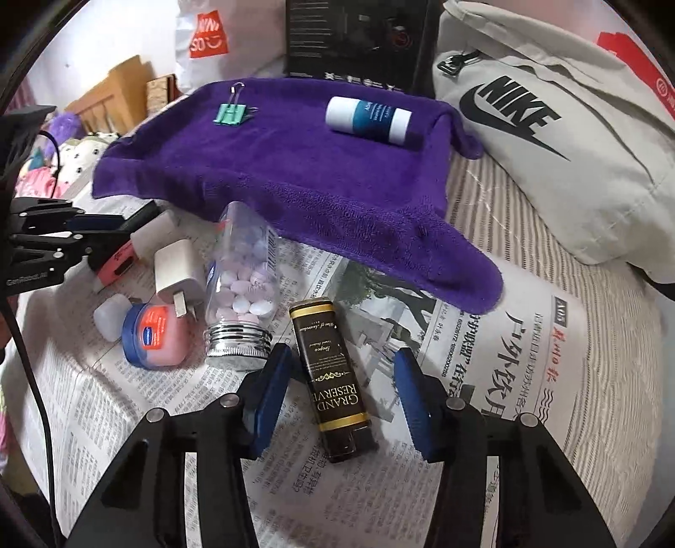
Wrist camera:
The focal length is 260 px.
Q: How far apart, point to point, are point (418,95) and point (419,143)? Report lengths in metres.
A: Best guess: 0.166 m.
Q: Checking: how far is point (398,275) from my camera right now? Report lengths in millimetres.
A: Its depth is about 144 mm.
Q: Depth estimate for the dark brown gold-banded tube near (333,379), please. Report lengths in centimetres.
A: Close to 11.0 cm.
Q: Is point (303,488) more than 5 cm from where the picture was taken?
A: yes
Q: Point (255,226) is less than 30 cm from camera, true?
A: yes
